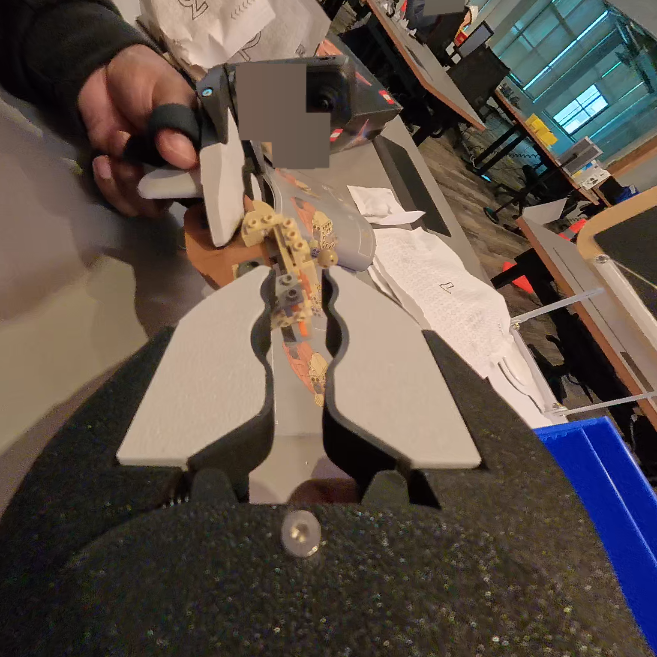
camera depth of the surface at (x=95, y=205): 243 millimetres
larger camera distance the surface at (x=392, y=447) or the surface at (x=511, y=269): the surface at (x=511, y=269)
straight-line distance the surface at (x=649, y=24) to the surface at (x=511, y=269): 6209 millimetres
